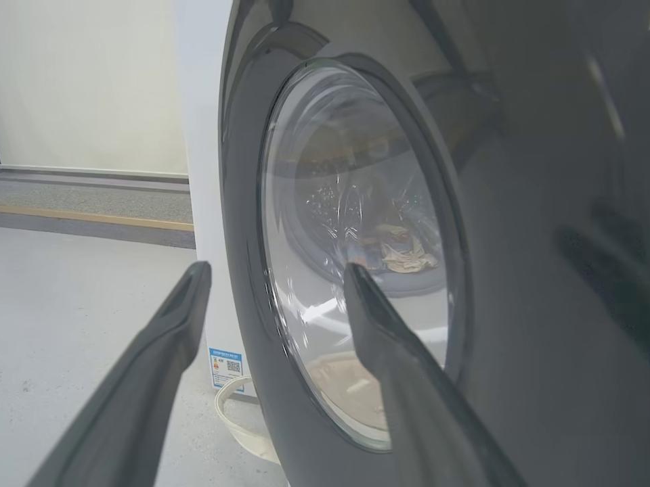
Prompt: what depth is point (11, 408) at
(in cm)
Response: 63.2

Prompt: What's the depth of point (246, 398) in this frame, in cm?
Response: 69.9

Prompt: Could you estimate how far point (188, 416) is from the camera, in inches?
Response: 26.4

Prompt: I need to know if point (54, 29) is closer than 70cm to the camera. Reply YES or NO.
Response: NO

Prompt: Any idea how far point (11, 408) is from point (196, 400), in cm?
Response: 39.7

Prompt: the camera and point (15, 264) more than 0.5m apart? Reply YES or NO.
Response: YES

